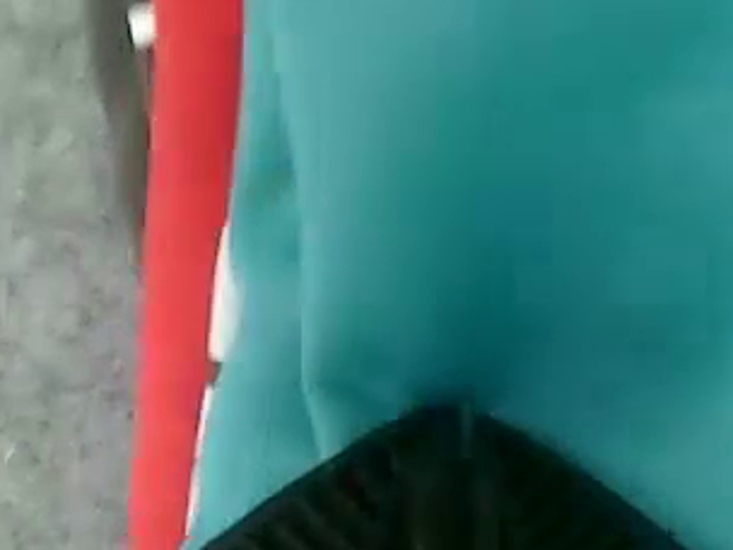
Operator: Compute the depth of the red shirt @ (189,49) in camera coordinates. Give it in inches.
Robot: 5.4in.
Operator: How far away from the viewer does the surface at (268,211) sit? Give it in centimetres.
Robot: 14.0cm.
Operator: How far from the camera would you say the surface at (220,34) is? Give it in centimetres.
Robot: 13.6cm.
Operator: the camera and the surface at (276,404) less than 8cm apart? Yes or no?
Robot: No.
